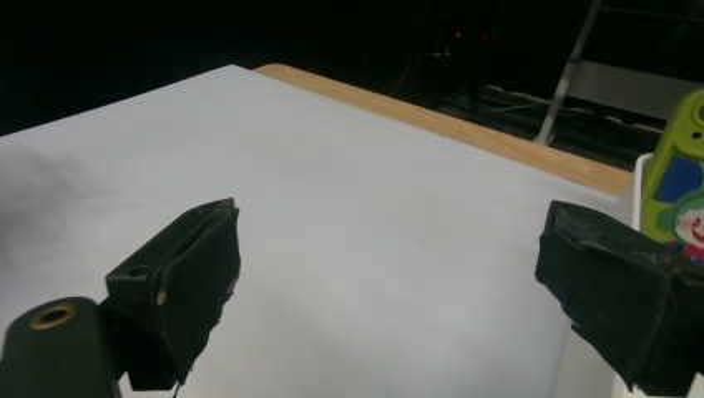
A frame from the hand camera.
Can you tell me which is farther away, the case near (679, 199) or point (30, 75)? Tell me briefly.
The more distant is point (30, 75).
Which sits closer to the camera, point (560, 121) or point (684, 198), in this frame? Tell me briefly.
Pretty sure it's point (684, 198).
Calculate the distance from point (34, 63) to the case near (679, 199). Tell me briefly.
About 1.231 meters apart.
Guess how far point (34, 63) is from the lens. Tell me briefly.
I'd say 0.883 meters.
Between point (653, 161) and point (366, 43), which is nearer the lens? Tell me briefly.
Point (653, 161), I think.
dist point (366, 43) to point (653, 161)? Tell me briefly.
That's roughly 1.521 meters.
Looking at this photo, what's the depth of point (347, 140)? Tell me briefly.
Maybe 0.427 meters.
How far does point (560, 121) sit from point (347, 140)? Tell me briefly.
roughly 1.823 meters
